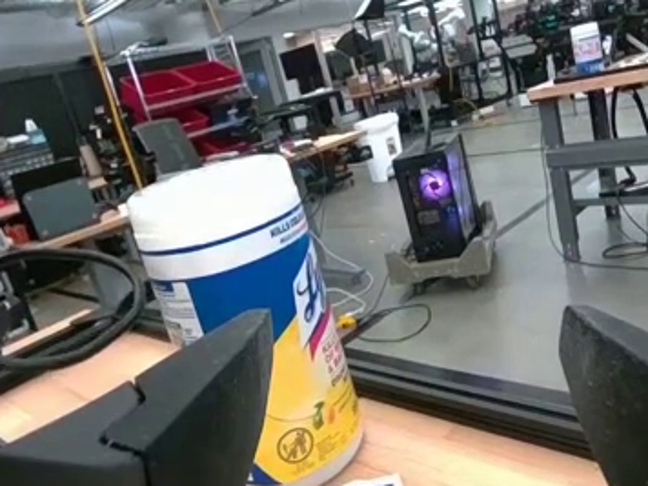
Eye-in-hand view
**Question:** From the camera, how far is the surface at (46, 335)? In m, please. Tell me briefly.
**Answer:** The surface at (46, 335) is at a depth of 0.821 metres.

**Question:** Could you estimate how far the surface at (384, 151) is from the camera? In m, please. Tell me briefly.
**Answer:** From where the picture was taken, the surface at (384, 151) is about 3.794 metres away.

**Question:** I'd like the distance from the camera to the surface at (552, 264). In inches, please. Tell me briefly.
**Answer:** The surface at (552, 264) sits 104.3 inches from the camera.

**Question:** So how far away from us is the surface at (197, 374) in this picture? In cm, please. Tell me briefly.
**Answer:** The distance from the camera to the surface at (197, 374) is 7.8 centimetres.

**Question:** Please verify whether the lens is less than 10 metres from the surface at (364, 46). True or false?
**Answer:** True

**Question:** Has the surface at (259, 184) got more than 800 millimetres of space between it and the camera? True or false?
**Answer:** False

